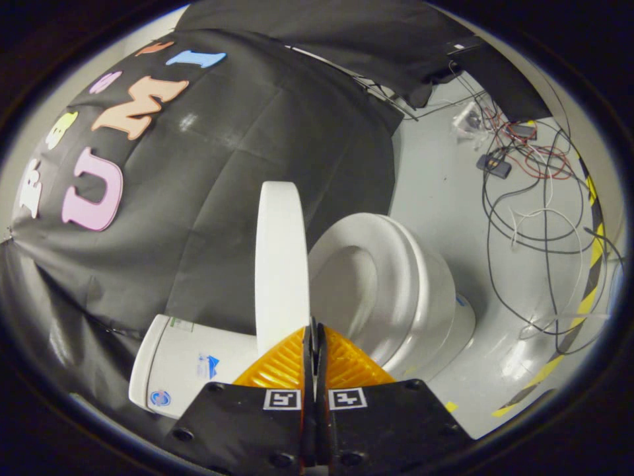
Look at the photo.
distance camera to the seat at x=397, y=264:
7.6 in
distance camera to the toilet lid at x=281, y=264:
6.0 in
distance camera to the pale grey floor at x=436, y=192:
25.1 in
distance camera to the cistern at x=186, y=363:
11.3 in
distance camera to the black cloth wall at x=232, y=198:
24.2 in
